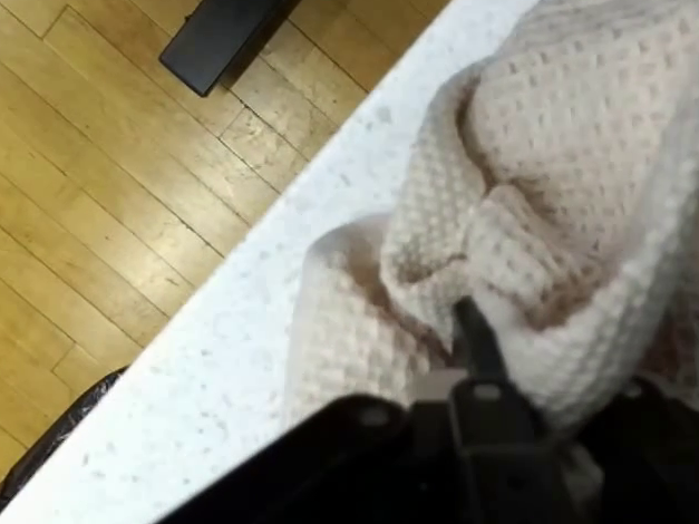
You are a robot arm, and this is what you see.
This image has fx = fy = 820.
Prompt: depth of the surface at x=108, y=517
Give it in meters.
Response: Around 0.215 m.

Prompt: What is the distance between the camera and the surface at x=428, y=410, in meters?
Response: Around 0.132 m.

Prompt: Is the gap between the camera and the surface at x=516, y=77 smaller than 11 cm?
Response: No.

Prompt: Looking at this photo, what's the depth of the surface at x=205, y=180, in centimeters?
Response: Around 106.0 cm.

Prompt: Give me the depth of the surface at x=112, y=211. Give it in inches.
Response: Around 42.7 in.

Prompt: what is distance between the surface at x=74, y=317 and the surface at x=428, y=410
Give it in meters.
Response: Around 1.075 m.

